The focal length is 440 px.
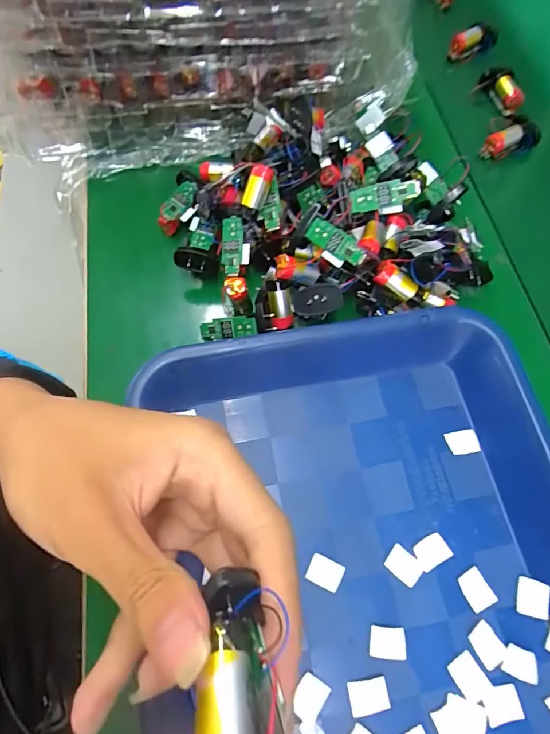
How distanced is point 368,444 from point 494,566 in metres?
0.102

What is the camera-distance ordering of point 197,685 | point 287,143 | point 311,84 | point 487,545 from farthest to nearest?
point 311,84 → point 287,143 → point 487,545 → point 197,685

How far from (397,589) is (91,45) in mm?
403

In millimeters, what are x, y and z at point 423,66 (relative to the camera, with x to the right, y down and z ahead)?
(163, -329, 478)

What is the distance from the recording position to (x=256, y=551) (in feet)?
0.454

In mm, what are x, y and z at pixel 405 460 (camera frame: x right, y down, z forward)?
(86, 62, 287)

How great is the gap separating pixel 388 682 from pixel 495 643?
65mm

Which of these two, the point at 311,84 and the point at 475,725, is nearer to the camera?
the point at 475,725

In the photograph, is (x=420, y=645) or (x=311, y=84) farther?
(x=311, y=84)

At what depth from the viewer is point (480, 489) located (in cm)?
28.1

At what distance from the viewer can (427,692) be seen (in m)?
0.236

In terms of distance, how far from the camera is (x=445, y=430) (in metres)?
0.297

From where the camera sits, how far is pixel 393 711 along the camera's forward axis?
23.2 centimetres

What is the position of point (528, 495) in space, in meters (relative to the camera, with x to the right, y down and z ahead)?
(0.154, 0.078, 0.266)

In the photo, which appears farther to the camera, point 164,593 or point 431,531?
point 431,531

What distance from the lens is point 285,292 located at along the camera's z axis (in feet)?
1.023

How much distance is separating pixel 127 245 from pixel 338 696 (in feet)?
1.487

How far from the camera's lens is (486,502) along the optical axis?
27.7 cm

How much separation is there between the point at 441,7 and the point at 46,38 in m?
0.462

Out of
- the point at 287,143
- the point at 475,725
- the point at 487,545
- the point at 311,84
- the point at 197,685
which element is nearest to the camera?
the point at 197,685

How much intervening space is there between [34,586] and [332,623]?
0.660 feet

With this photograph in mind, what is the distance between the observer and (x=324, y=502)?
27.3 centimetres

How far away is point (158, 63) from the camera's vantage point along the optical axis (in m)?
0.329
